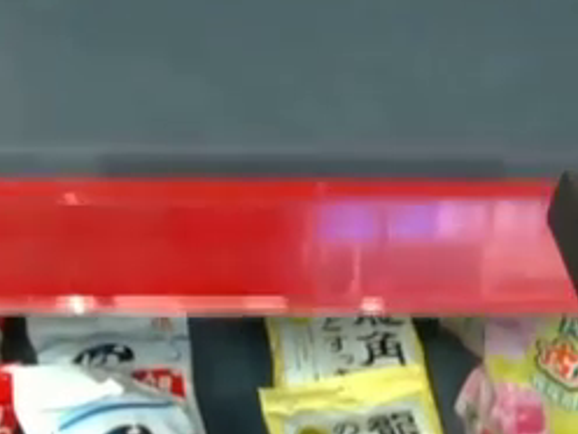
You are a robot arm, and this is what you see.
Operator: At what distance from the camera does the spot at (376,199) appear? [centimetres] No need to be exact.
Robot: Close to 18 cm.
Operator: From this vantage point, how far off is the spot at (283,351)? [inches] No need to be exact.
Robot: Around 21 in.
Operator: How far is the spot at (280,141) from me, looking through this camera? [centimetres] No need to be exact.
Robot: I'd estimate 19 cm.
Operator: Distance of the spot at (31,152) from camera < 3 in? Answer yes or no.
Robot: no
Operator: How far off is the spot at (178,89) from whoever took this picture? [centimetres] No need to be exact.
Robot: The spot at (178,89) sits about 20 cm away.
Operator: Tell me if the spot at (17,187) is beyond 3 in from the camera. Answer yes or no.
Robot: yes
